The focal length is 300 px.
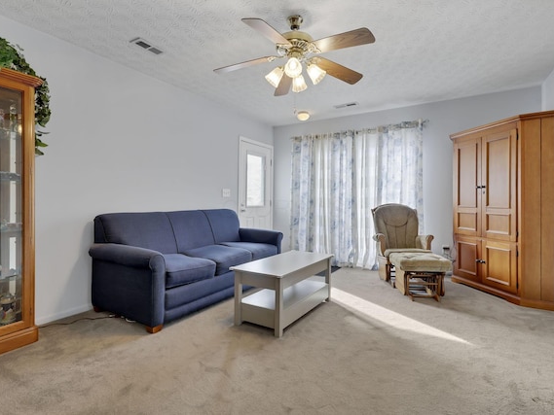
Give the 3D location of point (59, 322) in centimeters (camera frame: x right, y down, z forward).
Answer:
(-196, 104, 274)

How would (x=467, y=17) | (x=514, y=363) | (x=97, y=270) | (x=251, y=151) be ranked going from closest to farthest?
(x=514, y=363)
(x=467, y=17)
(x=97, y=270)
(x=251, y=151)

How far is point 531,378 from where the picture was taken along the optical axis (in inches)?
73.4

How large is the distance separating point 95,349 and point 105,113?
2296 millimetres

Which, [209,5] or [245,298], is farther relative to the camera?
[245,298]

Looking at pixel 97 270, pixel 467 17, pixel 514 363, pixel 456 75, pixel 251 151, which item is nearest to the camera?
pixel 514 363

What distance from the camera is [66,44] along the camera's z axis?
2865mm

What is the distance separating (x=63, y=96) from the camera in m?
2.86

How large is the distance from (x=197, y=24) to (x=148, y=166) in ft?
5.73

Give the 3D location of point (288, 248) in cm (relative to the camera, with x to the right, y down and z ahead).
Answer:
(23, 80, 584)

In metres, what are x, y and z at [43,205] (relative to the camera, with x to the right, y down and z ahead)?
(-2.09, -0.02, 2.72)

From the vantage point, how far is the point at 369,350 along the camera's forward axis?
2238mm

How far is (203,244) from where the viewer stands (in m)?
3.94

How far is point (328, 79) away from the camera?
367cm

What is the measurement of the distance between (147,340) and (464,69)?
4.22 m

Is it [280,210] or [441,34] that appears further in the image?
[280,210]

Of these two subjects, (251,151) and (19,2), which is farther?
(251,151)

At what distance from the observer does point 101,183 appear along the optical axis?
10.4 feet

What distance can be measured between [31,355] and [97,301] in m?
0.80

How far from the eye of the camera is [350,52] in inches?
119

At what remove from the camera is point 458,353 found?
2.18 meters

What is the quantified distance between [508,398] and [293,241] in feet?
13.7

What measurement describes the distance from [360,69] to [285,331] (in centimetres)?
291
